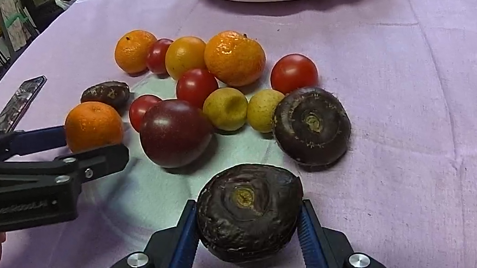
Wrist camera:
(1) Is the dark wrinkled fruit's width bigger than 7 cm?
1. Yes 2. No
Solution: 2
